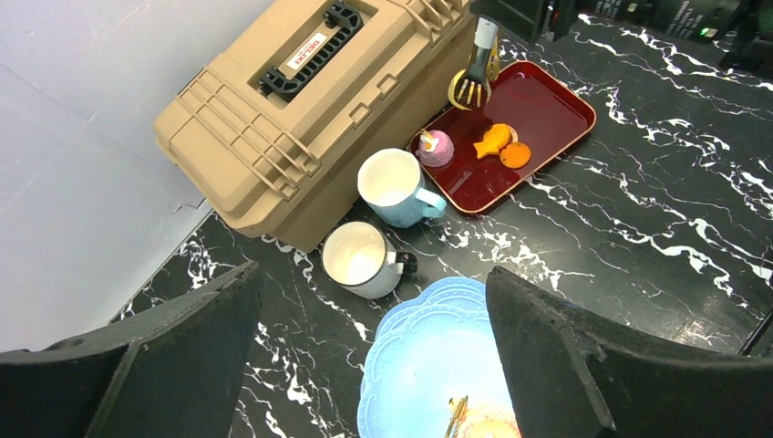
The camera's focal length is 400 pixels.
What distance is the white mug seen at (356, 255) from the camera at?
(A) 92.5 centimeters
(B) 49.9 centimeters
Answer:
B
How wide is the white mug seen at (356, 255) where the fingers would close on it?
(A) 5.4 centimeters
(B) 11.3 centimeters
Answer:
B
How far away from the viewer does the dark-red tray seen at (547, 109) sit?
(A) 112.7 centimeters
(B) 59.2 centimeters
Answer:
B
